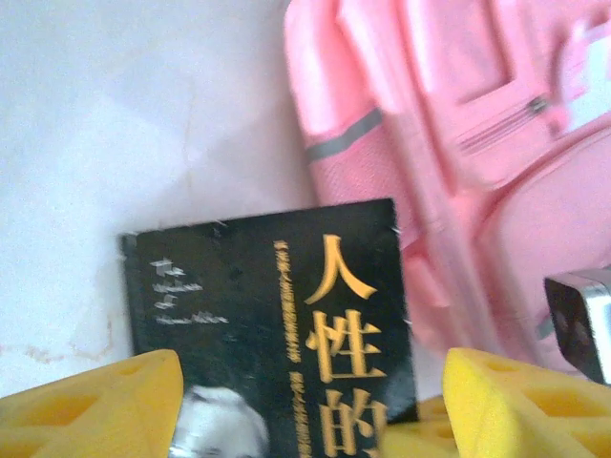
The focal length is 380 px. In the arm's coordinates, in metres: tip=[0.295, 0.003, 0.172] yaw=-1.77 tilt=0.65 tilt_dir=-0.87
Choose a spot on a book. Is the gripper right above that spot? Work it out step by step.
Book: at (278, 315)
Spot straight below the gripper: (228, 311)
Error right in the picture ≈ 0.020 m
Error up in the picture ≈ -0.001 m
Picture right, in the arm's axes = (cos(yaw), sin(yaw)) = (cos(-1.77), sin(-1.77)) = (-0.198, -0.980)
Picture up, in the arm's axes = (-sin(yaw), cos(yaw)) = (0.980, -0.198)
Move = error right · picture right + error up · picture up = 0.020 · (-0.198, -0.980) + (-0.001) · (0.980, -0.198) = (-0.005, -0.019) m
Target = tip + move = (0.295, 0.003) + (-0.005, -0.019) = (0.290, -0.016) m
Distance to move = √((-0.005)² + (-0.019)²) = 0.01965 m
Lined up (within 0.02 m)? 0.01965 < 0.02, so yes
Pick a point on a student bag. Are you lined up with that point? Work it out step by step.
Student bag: at (459, 143)
Spot straight below the gripper: (228, 311)
Error right in the picture ≈ 0.136 m
Error up in the picture ≈ 0.091 m
Picture right, in the arm's axes = (cos(yaw), sin(yaw)) = (cos(-1.77), sin(-1.77)) = (-0.198, -0.980)
Picture up, in the arm's axes = (-sin(yaw), cos(yaw)) = (0.980, -0.198)
Move = error right · picture right + error up · picture up = 0.136 · (-0.198, -0.980) + 0.091 · (0.980, -0.198) = (0.062, -0.151) m
Target = tip + move = (0.295, 0.003) + (0.062, -0.151) = (0.357, -0.148) m
Distance to move = √(0.062² + (-0.151)²) = 0.163 m
Lined up (within 0.02 m)? 0.163 ≥ 0.02, so no
